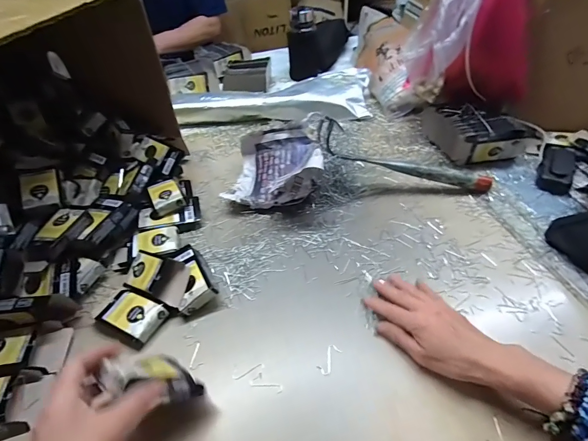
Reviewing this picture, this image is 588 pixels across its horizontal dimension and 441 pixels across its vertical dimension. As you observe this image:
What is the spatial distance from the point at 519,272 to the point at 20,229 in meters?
0.688

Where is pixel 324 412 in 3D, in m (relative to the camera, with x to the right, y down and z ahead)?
(0.032, 0.203, 0.360)

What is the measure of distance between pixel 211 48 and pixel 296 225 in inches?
29.07

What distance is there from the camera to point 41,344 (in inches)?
16.21

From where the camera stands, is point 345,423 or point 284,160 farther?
point 284,160

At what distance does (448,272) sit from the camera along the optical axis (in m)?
0.472

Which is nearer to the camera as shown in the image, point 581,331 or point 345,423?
point 345,423

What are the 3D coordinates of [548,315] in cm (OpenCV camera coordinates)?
(31.1, 11.6, 41.5)

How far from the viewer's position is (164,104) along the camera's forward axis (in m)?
0.664

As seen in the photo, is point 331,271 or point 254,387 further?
point 331,271

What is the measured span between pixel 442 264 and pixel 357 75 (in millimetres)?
547

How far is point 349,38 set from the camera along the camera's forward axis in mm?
1109

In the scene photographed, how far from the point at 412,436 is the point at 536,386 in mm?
123

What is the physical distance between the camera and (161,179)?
1.977 feet

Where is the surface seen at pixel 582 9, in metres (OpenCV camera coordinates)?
(0.460, -0.336, 0.541)

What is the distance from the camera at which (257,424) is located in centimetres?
35.5

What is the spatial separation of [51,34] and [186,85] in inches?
11.92

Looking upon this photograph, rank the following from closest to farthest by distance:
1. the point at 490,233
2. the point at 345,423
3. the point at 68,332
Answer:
the point at 345,423 < the point at 68,332 < the point at 490,233

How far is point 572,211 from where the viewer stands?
51.6 centimetres

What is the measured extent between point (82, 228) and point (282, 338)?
318mm

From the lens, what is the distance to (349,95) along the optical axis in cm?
79.2

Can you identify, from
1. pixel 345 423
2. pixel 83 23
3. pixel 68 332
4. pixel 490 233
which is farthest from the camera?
pixel 83 23

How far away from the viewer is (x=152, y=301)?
0.439 meters
